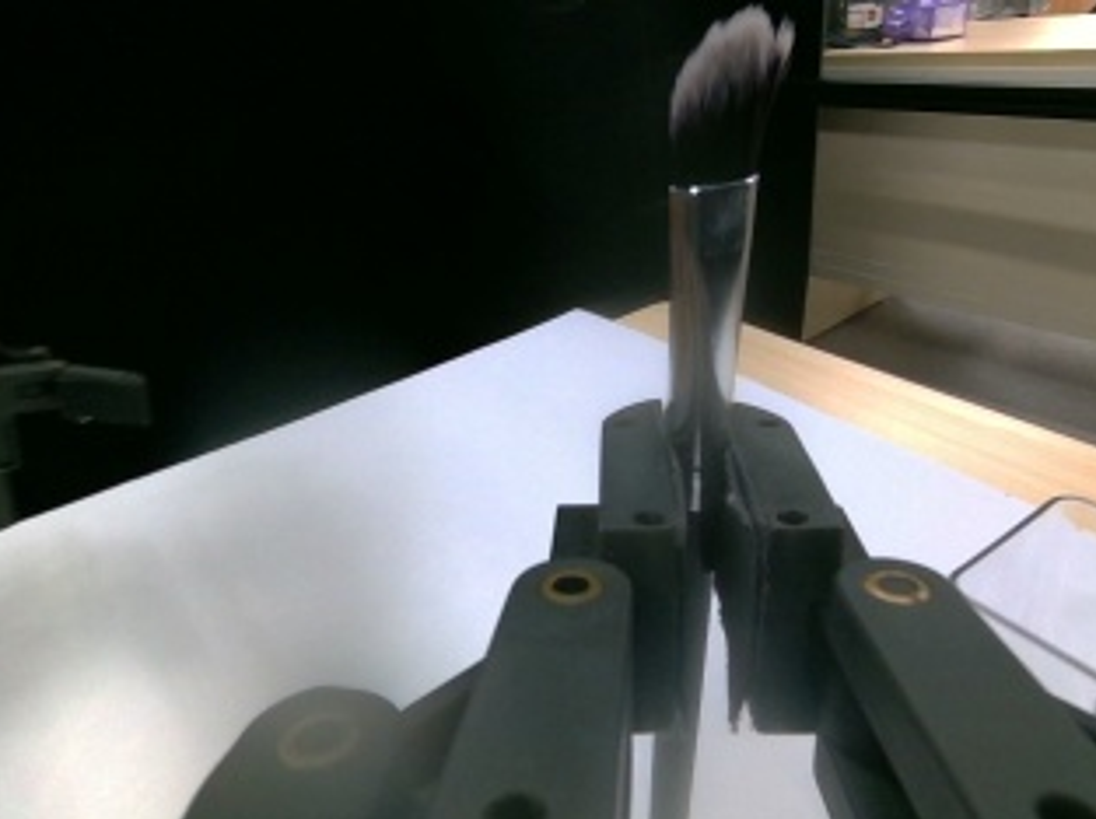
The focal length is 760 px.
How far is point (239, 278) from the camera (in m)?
0.746
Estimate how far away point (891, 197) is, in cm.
157.0
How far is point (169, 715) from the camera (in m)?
0.323
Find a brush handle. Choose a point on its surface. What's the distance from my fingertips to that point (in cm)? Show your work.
Where the fingertips would meet: at (685, 462), depth ≈ 11.2 cm
Brush handle: at (712, 211), depth ≈ 8.2 cm
Ahead = object depth − fingertip depth = 8.2 − 11.2 = -3.0 cm
Right of the fingertips ≈ 0.1 cm
Down from the fingertips ≈ -2.9 cm
Distance = √(ahead² + right² + down²) = √((-3.0)² + 0.1² + (-2.9)²) = 4.2 cm
